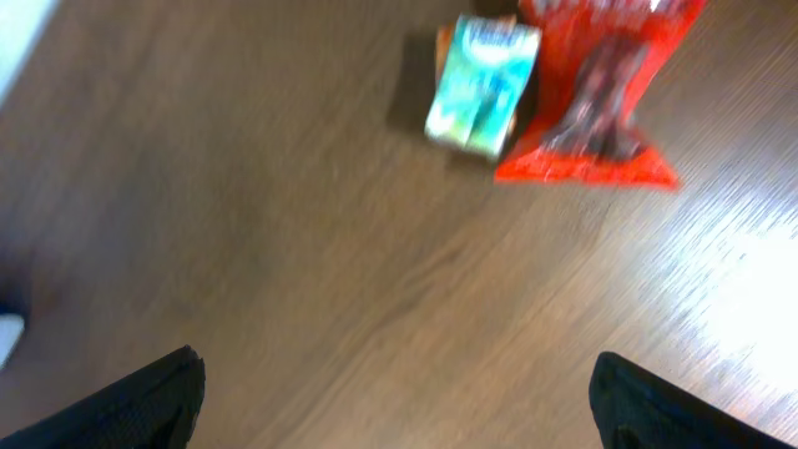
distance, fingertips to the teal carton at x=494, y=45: 222 millimeters
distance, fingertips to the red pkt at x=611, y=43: 243 millimeters
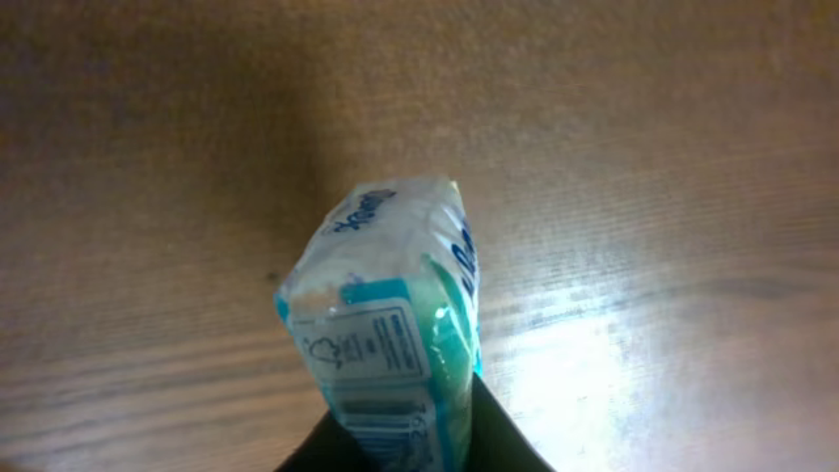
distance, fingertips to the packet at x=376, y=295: 47 millimeters
